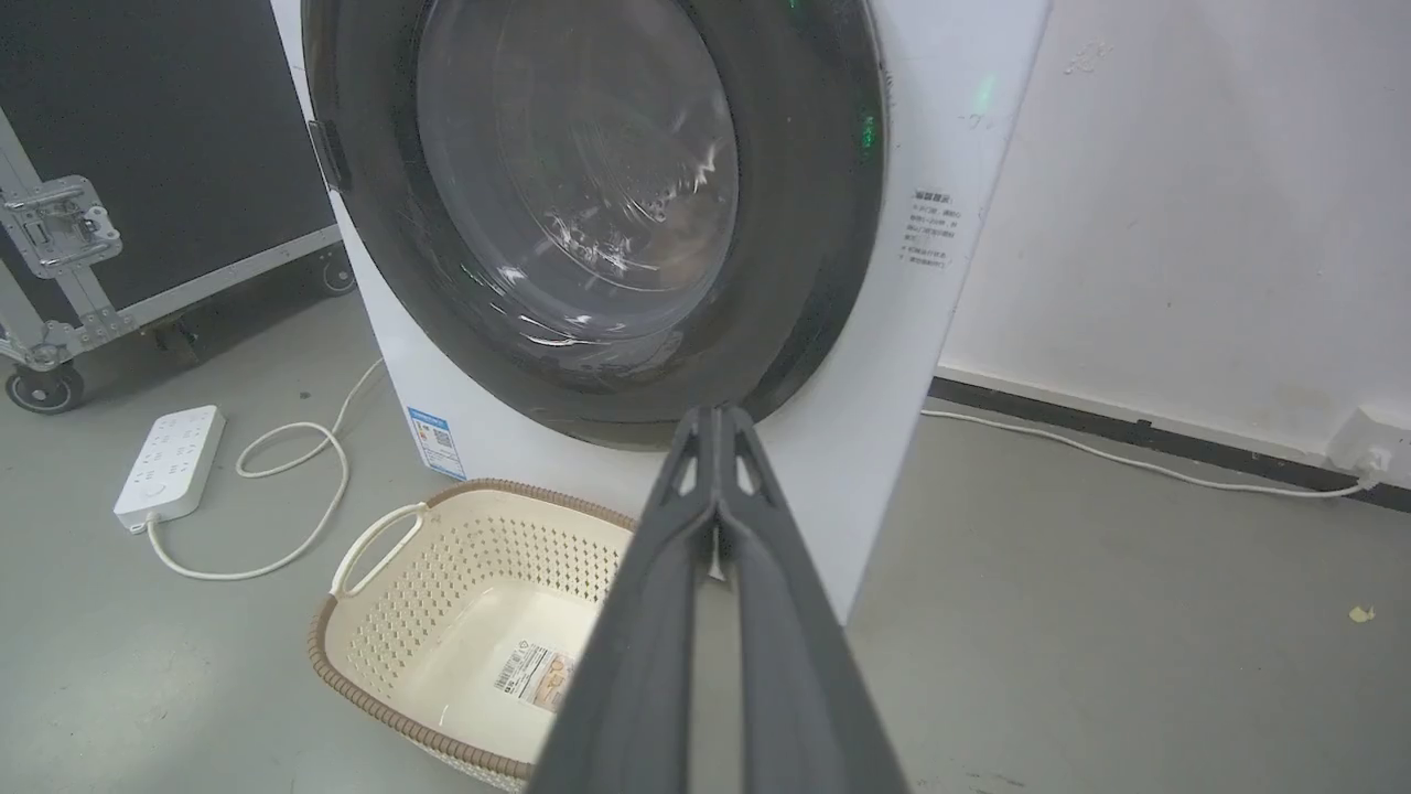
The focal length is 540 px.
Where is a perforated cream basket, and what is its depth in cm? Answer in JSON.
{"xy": [448, 637], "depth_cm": 59.4}
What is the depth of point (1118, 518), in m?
0.760
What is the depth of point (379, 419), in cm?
91.4
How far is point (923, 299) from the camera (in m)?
0.362
